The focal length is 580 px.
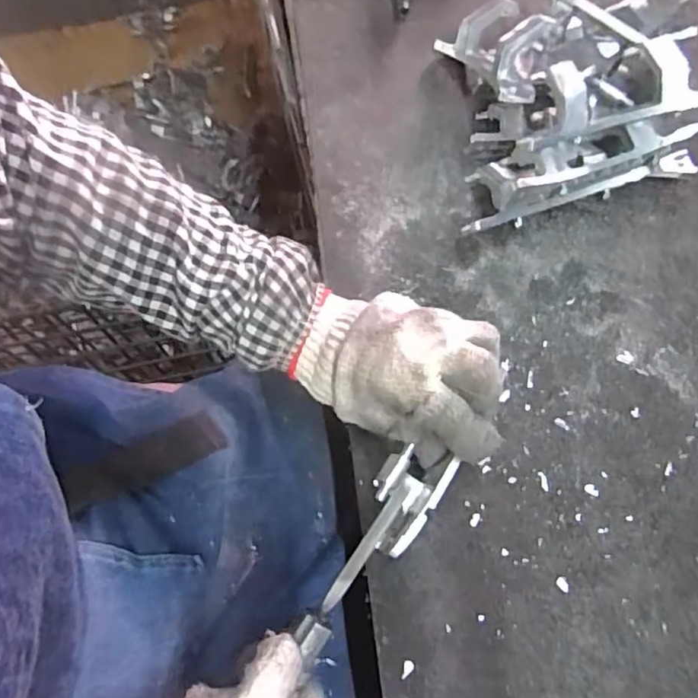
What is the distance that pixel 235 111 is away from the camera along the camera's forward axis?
129.2 centimetres

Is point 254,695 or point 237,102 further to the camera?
point 237,102

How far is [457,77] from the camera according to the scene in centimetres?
54.9

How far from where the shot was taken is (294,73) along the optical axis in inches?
22.62

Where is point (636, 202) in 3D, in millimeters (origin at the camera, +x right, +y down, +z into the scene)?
(234, -116, 472)

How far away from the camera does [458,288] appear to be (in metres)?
0.454

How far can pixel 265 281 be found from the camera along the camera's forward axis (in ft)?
1.197

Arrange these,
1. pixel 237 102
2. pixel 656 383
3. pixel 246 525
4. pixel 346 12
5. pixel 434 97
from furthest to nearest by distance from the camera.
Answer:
pixel 237 102 > pixel 346 12 > pixel 434 97 > pixel 246 525 > pixel 656 383

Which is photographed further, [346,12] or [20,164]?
[346,12]

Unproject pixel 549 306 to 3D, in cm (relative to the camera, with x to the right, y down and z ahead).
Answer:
(15.3, -3.0, 43.7)

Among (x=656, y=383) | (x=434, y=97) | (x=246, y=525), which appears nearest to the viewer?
(x=656, y=383)

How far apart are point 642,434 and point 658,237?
0.167 metres

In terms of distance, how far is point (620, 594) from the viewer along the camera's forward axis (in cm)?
34.1

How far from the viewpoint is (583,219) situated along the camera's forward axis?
470 mm

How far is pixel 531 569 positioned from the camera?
35.7 centimetres

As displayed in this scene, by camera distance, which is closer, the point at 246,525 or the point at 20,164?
the point at 20,164

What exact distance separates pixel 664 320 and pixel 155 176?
1.183 feet

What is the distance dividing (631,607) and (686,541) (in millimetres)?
59

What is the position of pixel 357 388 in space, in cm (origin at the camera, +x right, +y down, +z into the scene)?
(0.6, 2.6, 36.1)

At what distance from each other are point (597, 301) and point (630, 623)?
231 mm

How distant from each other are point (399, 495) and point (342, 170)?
291mm

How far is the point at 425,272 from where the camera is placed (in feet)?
1.521

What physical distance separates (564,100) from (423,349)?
217 millimetres
